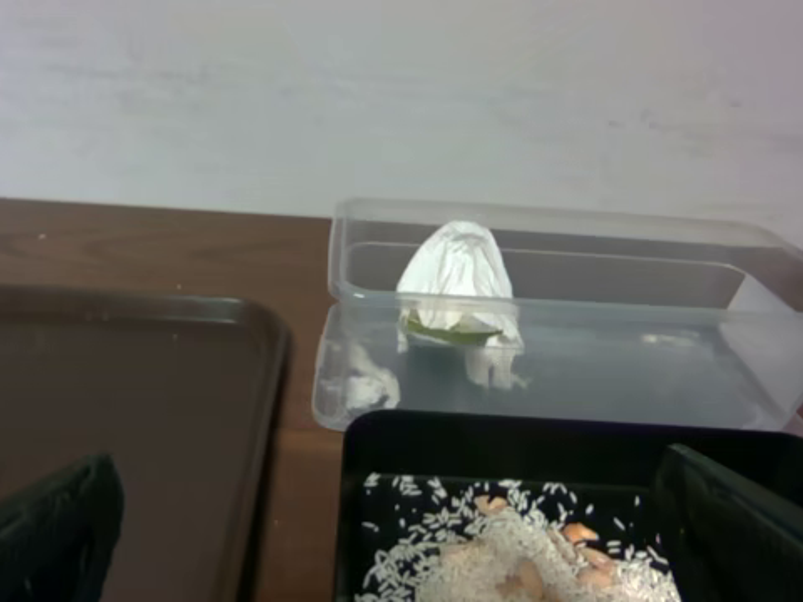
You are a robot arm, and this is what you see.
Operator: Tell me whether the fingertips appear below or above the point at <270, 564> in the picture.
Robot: The fingertips appear above the point at <270, 564> in the picture.
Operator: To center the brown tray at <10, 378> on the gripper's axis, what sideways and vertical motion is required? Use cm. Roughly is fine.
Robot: Shift 24 cm to the left and 12 cm down.
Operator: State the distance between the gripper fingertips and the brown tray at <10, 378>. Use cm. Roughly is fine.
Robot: About 34 cm from the brown tray at <10, 378>.
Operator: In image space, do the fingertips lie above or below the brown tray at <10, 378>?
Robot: In the frame, the fingertips are below the brown tray at <10, 378>.
